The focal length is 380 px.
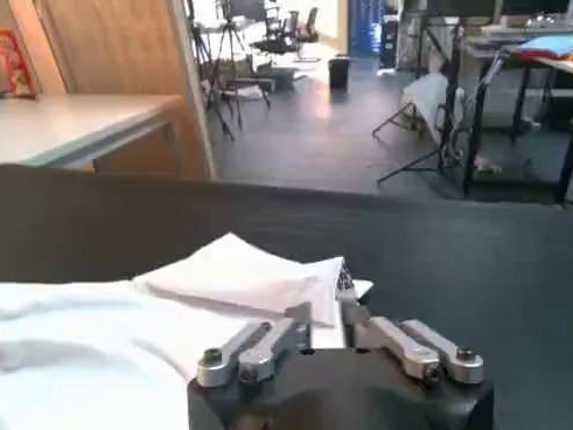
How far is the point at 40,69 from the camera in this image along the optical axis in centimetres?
145.1

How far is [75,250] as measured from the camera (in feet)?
1.464

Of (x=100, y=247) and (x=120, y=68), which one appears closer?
(x=100, y=247)

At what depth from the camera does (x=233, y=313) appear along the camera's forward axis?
0.327 meters

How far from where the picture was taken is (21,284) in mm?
384

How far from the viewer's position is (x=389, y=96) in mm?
4487

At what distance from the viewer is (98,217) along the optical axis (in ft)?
1.680

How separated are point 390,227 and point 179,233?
0.816 feet

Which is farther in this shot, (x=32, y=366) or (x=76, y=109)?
(x=76, y=109)

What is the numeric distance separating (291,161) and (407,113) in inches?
56.06

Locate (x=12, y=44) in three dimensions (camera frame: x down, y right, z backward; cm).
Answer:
(-54.5, -88.0, -126.9)

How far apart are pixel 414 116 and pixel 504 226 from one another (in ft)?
9.994

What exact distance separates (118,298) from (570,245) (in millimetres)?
448

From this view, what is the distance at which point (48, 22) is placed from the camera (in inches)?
53.83

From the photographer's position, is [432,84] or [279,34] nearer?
[432,84]

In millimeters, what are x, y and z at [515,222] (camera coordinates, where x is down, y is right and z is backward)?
(9, 263, -419)

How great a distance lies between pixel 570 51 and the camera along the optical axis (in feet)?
4.308
